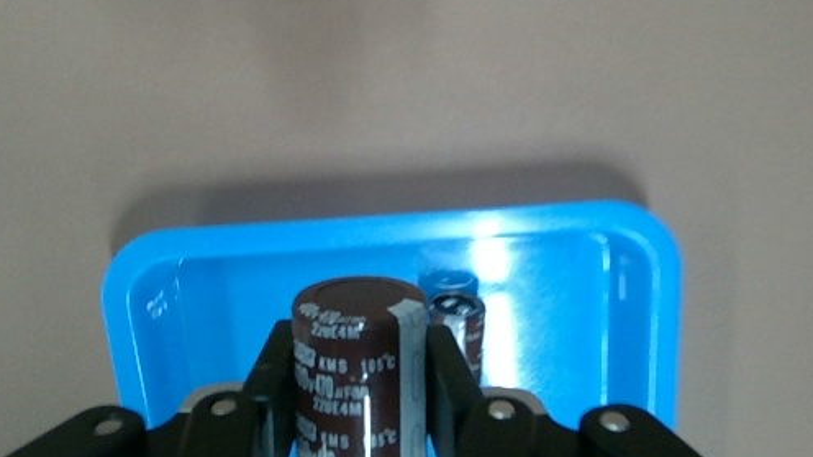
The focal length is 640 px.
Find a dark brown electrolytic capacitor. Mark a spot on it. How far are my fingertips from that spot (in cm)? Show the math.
Where the fingertips would meet: pixel (365, 379), depth ~ 16.4 cm
Dark brown electrolytic capacitor: pixel (354, 411), depth ~ 12.7 cm
Ahead = object depth - fingertip depth = 12.7 - 16.4 = -3.7 cm
Right of the fingertips ~ 0.0 cm
Down from the fingertips ~ -0.7 cm
Straight-line distance = sqrt(ahead**2 + right**2 + down**2) = sqrt((-3.7)**2 + 0.0**2 + (-0.7)**2) = 3.8 cm
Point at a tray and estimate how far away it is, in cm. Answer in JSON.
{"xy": [140, 289], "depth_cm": 28.6}
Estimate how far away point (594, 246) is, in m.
0.312
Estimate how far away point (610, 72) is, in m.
0.294
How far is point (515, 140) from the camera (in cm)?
30.1
